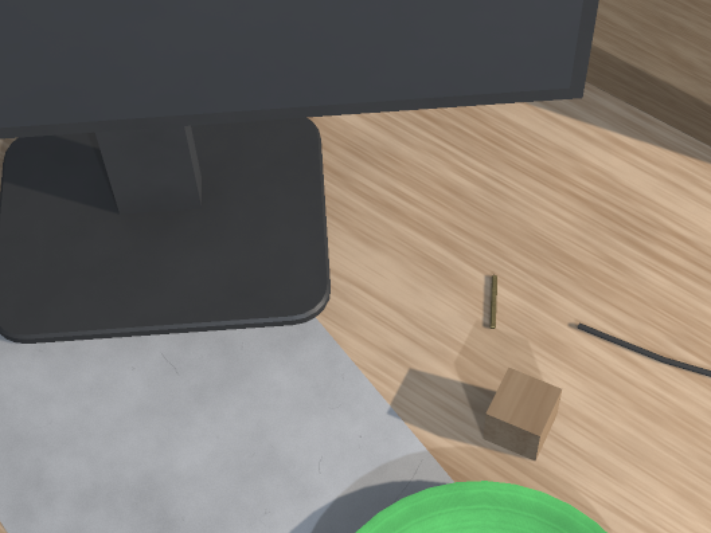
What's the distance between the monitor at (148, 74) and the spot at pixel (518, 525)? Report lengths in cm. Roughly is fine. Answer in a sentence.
It comes to 33 cm.

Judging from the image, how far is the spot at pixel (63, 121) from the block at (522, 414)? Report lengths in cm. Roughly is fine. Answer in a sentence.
It comes to 32 cm.

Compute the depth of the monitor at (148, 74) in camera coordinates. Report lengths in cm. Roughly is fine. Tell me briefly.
Looks like 79 cm.

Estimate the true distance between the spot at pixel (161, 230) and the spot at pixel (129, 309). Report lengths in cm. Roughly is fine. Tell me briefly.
Just about 6 cm.

